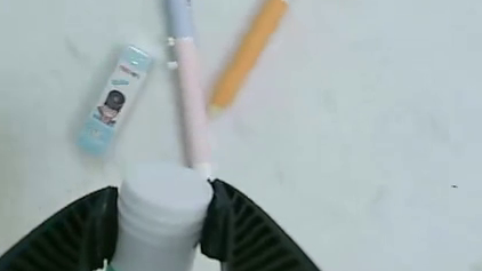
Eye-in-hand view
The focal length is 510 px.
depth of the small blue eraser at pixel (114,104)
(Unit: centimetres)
It's roughly 26.9 centimetres from the lens.
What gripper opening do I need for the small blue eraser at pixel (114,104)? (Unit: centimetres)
1.8 centimetres wide.
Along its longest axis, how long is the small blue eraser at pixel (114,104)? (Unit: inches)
Roughly 2.4 inches at its longest.
